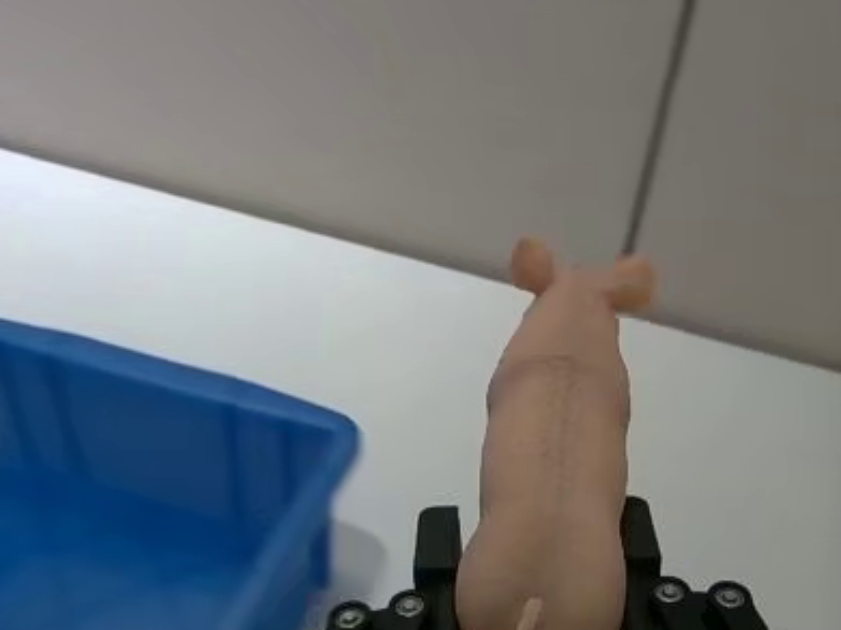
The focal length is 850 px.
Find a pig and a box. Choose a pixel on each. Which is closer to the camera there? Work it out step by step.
Pig: at (558, 435), depth ≈ 16.3 cm
Box: at (104, 426), depth ≈ 33.6 cm
Comparison: 16.3 < 33.6
Answer: pig
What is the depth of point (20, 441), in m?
0.353
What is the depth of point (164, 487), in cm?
34.7
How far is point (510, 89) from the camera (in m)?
0.469
